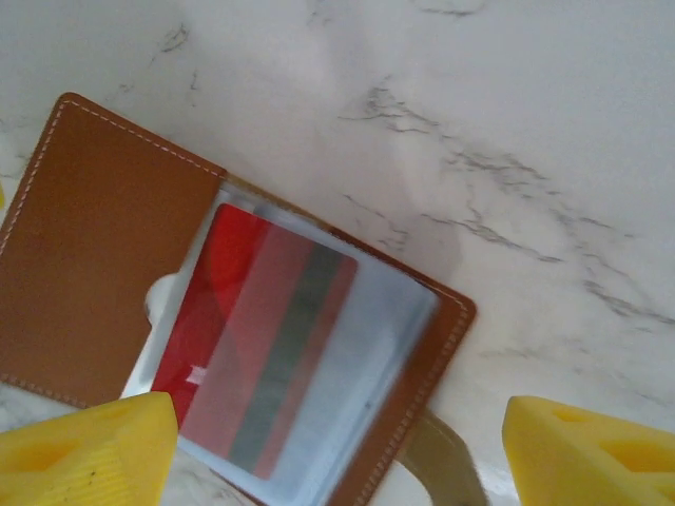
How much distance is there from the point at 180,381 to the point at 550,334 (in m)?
0.128

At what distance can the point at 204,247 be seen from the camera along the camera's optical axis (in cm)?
14.6

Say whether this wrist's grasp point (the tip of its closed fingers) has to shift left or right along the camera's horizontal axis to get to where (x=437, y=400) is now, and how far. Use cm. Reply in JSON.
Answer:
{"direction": "right", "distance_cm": 3.4}

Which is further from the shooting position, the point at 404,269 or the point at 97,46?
the point at 97,46

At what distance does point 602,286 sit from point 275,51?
0.140 metres

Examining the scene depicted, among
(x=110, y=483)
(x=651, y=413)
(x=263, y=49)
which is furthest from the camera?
(x=263, y=49)

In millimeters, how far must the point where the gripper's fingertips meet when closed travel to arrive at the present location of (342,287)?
52

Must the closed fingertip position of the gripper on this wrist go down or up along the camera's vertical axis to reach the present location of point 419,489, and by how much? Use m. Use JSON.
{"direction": "down", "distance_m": 0.046}

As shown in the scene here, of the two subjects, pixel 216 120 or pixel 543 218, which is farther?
pixel 216 120

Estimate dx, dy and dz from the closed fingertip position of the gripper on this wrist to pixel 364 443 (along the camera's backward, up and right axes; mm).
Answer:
(-47, -28, 9)

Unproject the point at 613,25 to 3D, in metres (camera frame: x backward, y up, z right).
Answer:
(-0.131, 0.073, 0.088)

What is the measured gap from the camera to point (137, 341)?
0.151 metres

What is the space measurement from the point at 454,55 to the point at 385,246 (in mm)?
69

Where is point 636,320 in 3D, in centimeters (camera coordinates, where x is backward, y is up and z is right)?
(-13.0, -2.0, 9.5)

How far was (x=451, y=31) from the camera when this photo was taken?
0.463ft

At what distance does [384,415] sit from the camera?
0.139 metres

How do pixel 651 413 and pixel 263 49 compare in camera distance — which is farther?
pixel 263 49

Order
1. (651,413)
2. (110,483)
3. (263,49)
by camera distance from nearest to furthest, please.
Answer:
(110,483), (651,413), (263,49)

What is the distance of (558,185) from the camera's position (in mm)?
135

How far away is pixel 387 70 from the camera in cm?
14.6

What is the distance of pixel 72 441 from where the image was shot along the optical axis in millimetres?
70

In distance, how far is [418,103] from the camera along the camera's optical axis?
144mm

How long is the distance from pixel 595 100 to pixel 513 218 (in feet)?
0.148

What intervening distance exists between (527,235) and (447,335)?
0.139 ft

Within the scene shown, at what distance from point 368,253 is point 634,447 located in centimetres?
8.9

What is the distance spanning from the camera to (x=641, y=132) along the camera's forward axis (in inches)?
5.10

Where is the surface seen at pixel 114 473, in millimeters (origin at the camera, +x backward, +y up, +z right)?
(-70, -37, -38)
